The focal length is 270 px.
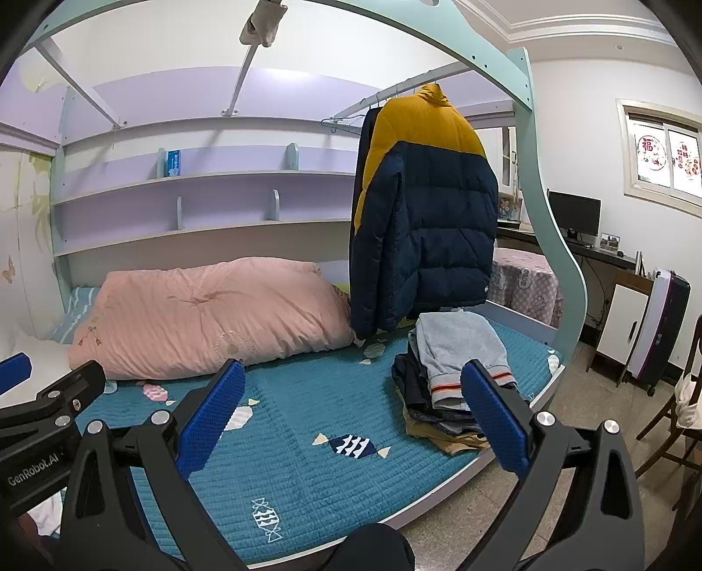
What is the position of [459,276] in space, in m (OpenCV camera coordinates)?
(0.405, -0.038, 0.946)

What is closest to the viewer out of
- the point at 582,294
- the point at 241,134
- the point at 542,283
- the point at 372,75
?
the point at 582,294

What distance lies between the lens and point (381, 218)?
75.3 centimetres

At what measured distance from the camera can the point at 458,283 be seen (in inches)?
37.31

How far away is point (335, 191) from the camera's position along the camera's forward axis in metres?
1.484

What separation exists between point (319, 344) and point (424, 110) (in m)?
0.864

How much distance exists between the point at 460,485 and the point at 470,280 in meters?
0.715

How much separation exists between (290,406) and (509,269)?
3.423 feet

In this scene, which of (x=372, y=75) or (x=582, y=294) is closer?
(x=582, y=294)

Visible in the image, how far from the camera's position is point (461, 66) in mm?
560

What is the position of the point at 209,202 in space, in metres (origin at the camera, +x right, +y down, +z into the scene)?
(-0.687, -0.409, 1.158)

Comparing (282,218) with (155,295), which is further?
(282,218)

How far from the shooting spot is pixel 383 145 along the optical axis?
0.727m

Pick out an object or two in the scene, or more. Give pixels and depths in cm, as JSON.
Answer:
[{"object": "grey sweatshirt", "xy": [461, 346], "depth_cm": 63.7}, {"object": "puffer jacket", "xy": [425, 219], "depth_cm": 85.3}, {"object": "rail", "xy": [381, 94], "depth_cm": 86.4}]

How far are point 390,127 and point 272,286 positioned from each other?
65.9cm

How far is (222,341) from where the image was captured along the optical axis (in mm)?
774

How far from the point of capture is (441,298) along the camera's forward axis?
0.950m

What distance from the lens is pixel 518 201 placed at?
1.903 metres
